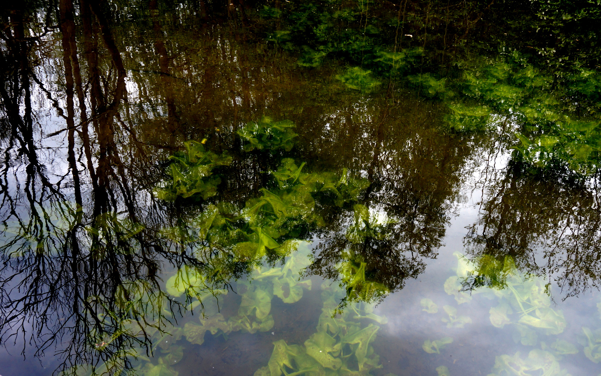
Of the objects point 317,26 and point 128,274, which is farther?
point 317,26

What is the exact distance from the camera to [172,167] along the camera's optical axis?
2490mm

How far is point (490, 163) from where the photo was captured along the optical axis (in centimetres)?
269

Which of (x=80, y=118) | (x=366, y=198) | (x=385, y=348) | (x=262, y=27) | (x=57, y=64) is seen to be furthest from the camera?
(x=262, y=27)

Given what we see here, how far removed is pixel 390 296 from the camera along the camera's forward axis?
1872 mm

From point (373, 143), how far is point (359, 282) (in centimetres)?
133

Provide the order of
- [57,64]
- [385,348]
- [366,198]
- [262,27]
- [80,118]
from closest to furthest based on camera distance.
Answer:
[385,348] < [366,198] < [80,118] < [57,64] < [262,27]

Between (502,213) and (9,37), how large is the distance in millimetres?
5361

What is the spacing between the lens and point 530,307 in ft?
6.00

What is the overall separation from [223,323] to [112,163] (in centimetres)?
159

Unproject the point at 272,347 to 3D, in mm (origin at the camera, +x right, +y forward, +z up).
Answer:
(-131, 1631, -748)

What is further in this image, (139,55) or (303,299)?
(139,55)

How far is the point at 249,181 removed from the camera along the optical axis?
8.11 feet

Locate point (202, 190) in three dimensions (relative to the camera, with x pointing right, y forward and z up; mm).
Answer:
(-661, 2361, -20)

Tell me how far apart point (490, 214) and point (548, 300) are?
24.6 inches

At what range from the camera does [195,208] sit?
226cm

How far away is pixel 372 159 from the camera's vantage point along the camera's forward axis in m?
2.71

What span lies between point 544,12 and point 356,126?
13.8 feet

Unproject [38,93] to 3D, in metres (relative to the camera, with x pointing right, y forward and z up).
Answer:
(-2.43, 3.24, 0.88)

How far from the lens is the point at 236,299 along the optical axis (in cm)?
181

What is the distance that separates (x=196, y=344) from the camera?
1.63 m

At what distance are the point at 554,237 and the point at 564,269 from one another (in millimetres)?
235

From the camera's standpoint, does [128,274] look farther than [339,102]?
No
